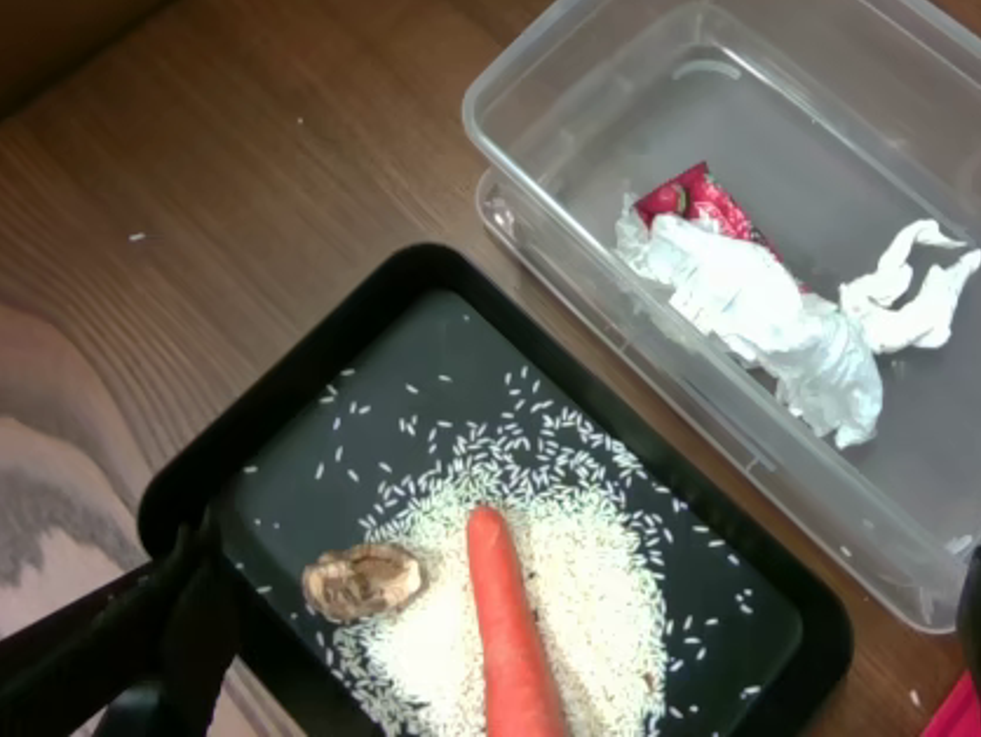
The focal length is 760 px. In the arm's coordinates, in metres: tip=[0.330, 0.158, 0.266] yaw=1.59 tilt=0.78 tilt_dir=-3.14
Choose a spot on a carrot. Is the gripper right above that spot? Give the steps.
Carrot: at (498, 576)
Spot straight below the gripper: (581, 572)
Offset right in the image ≈ -0.036 m
Offset up in the image ≈ -0.002 m
Image right, in the arm's axes = (cos(yaw), sin(yaw)) = (cos(1.59), sin(1.59)) = (-0.019, 1.000)
Image up, in the arm's axes = (-sin(yaw), cos(yaw)) = (-1.000, -0.019)
Move = offset right × image right + offset up × image up = -0.036 × (-0.019, 1.000) + (-0.002) × (-1.000, -0.019) = (0.003, -0.036) m
Goal = tip + move = (0.330, 0.158) + (0.003, -0.036) = (0.333, 0.122) m
Length of the move = √(0.003² + (-0.036)²) = 0.036 m
Lined up (within 0.02 m)? 0.036 ≥ 0.02, so no
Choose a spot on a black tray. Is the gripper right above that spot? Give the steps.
Black tray: at (425, 325)
Spot straight below the gripper: (581, 572)
Offset right in the image ≈ -0.082 m
Offset up in the image ≈ 0.120 m
Image right, in the arm's axes = (cos(yaw), sin(yaw)) = (cos(1.59), sin(1.59)) = (-0.019, 1.000)
Image up, in the arm's axes = (-sin(yaw), cos(yaw)) = (-1.000, -0.019)
Move = offset right × image right + offset up × image up = -0.082 × (-0.019, 1.000) + 0.120 × (-1.000, -0.019) = (-0.118, -0.084) m
Goal = tip + move = (0.330, 0.158) + (-0.118, -0.084) = (0.212, 0.074) m
Length of the move = √((-0.118)² + (-0.084)²) = 0.145 m
Lined up (within 0.02 m)? 0.145 ≥ 0.02, so no
